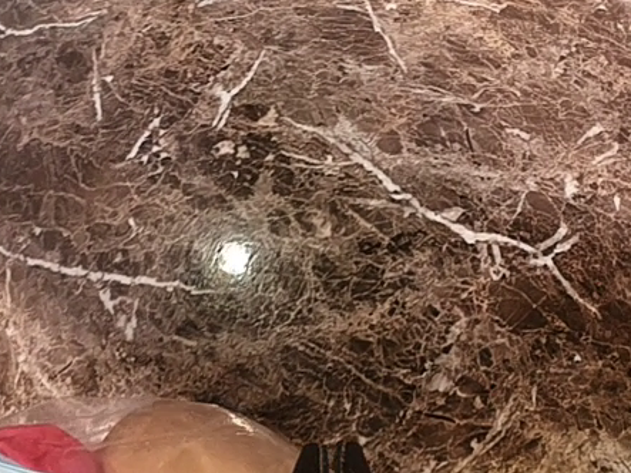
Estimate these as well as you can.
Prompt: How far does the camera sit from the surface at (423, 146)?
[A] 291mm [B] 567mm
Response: A

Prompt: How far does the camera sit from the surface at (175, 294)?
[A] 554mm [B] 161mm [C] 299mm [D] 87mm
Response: C

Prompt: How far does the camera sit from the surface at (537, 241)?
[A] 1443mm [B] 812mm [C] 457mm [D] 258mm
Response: D

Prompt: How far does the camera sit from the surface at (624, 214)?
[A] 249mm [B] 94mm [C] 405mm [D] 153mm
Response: A

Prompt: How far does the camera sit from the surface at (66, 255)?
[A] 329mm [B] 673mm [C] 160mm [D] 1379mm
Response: A

